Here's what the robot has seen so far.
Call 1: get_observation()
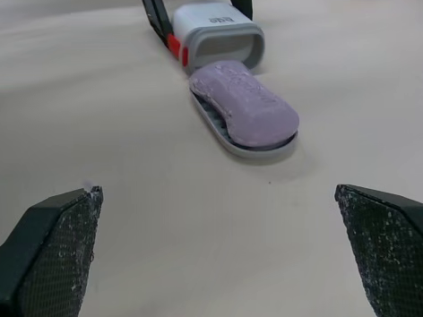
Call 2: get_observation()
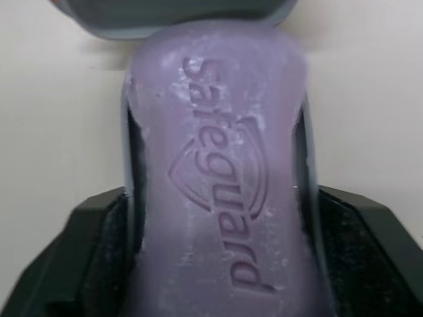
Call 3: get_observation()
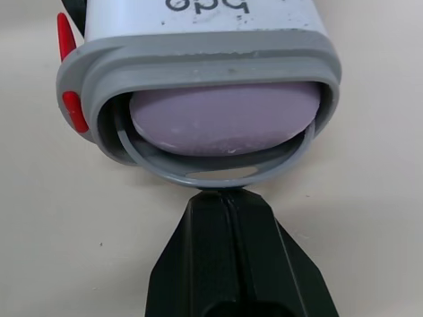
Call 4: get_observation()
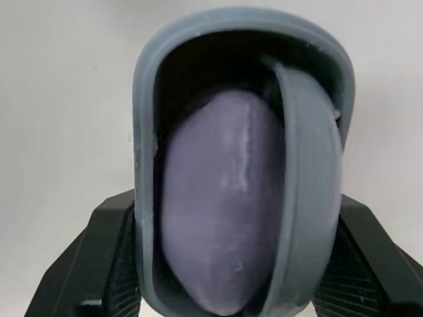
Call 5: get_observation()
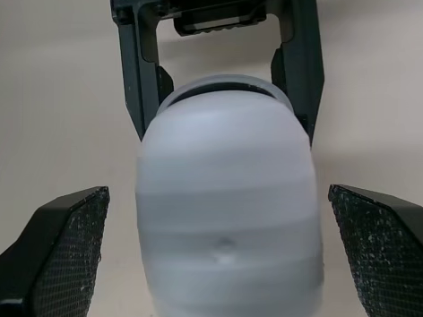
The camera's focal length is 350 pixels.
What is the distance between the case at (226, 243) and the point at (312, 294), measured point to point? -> around 2.6 centimetres
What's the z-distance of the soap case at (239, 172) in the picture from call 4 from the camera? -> around 5.7 centimetres
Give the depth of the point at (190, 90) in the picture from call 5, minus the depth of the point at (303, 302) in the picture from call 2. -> 3.5 centimetres
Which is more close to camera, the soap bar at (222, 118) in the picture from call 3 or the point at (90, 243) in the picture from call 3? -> the soap bar at (222, 118) in the picture from call 3
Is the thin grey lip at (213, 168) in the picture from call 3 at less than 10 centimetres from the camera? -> yes
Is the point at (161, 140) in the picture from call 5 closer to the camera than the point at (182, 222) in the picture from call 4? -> no
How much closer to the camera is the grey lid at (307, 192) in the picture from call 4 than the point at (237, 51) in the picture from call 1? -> 25.4 centimetres
